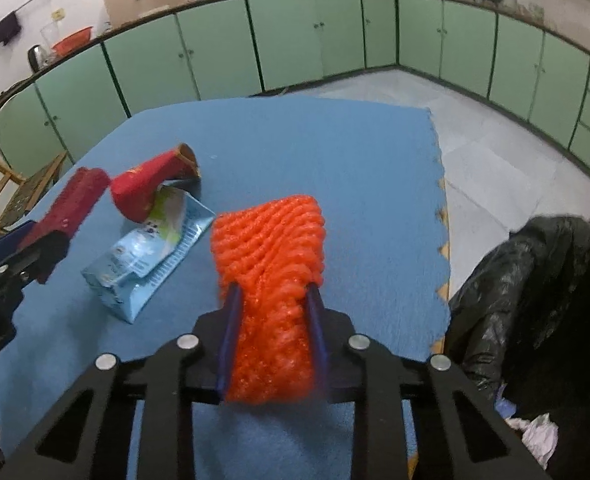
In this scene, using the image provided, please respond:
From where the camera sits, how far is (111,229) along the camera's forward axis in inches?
9.42

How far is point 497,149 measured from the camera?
109.8 cm

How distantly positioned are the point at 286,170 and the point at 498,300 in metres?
0.218

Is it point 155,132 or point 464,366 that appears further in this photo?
point 155,132

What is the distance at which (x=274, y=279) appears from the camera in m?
0.123

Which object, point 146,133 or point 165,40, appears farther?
point 165,40

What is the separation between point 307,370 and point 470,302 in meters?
0.111

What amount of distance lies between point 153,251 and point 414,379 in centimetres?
20.3

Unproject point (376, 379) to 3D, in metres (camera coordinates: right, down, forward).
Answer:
(0.022, 0.038, 0.064)

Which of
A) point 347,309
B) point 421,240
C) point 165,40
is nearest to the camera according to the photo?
point 347,309

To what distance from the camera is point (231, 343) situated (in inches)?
3.27

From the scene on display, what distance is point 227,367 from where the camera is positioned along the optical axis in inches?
2.89

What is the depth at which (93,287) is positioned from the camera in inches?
6.58

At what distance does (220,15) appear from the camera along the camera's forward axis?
1.111 metres

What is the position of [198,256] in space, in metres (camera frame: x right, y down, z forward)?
(-0.077, 0.014, 0.209)

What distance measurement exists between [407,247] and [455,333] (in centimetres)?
7.4

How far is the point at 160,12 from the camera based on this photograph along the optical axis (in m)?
0.934

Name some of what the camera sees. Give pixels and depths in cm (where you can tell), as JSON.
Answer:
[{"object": "orange foam net", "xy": [273, 254]}, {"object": "light blue wrapper", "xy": [148, 254], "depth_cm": 19.9}, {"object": "red paper cup", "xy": [148, 187], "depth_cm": 20.1}, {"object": "black bag", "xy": [540, 289]}]
